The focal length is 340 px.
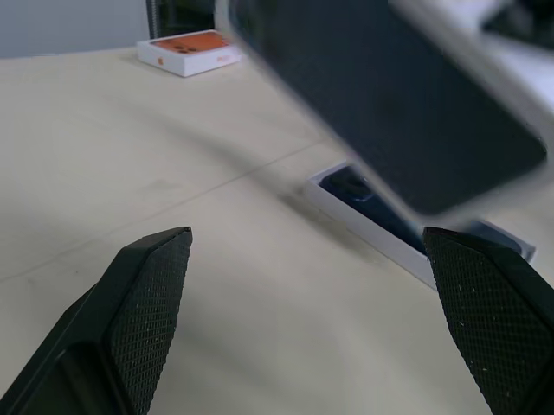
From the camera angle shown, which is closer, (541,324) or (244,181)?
(541,324)

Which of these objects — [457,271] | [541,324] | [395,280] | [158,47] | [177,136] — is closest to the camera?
[541,324]

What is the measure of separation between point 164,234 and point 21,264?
0.187m

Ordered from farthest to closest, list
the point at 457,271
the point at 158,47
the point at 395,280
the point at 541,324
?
the point at 158,47 > the point at 395,280 > the point at 457,271 > the point at 541,324

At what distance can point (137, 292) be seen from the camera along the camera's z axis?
6.5 cm

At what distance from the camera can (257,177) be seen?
32.5cm

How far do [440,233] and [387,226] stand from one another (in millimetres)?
164

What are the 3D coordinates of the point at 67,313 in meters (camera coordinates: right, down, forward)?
(-0.039, 0.019, 0.062)

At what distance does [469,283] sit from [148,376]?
74 millimetres

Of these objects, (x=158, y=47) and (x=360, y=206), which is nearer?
(x=360, y=206)

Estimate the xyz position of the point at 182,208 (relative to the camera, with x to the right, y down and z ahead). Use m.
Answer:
(-0.077, 0.000, 0.277)

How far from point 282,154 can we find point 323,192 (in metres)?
0.098

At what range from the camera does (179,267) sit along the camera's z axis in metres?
0.092

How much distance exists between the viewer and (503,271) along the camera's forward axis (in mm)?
68

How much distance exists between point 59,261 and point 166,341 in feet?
0.603

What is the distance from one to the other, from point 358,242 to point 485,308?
20.1 centimetres

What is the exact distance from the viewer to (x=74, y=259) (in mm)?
224

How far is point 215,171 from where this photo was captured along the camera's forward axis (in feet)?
1.066

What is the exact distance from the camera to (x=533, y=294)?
2.47 inches

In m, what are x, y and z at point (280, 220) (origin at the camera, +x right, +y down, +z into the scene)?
(0.003, 0.009, 0.282)

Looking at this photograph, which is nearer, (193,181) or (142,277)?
(142,277)

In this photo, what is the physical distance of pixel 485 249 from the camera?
0.249 feet

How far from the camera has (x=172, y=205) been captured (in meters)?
0.280
